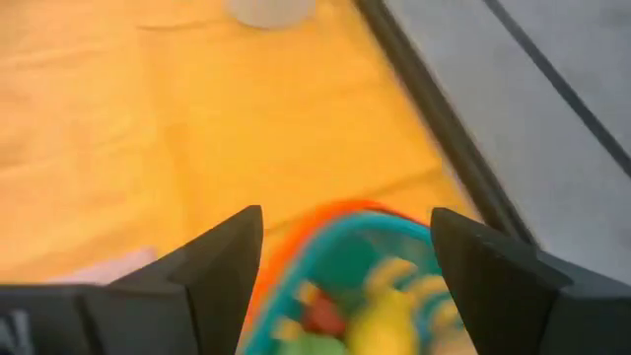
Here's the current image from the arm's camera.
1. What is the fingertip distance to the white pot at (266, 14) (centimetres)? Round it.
28
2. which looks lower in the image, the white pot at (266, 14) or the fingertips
the fingertips
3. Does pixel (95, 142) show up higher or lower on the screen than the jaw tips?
higher
